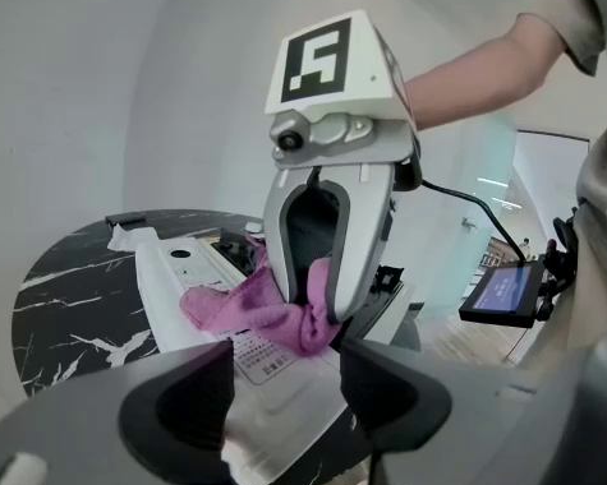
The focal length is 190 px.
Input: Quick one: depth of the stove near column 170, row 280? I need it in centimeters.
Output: That's 14.8 cm.
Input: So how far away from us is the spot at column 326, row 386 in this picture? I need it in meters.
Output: Estimated at 0.100 m.
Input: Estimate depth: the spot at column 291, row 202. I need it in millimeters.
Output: The camera is 147 mm from the spot at column 291, row 202.
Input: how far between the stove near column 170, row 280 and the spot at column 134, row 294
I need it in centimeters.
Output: The distance is about 13.7 cm.
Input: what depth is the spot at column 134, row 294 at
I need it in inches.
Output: About 8.2 in from the camera.
